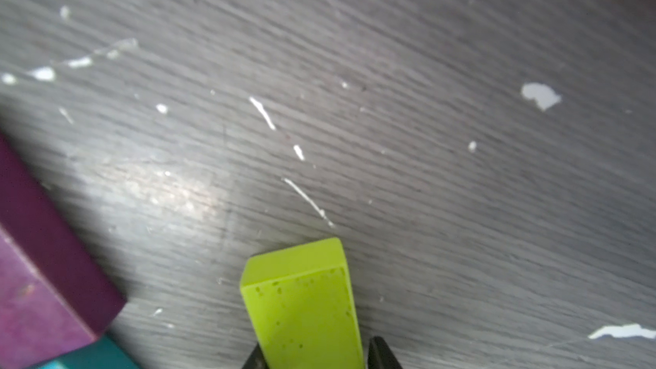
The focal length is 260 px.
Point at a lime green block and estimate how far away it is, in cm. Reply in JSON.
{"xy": [296, 287], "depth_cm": 7.1}
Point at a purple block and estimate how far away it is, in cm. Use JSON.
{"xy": [46, 302], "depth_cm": 6.6}
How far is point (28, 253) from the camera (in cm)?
6.3
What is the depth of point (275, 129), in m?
0.070
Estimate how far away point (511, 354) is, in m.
0.105
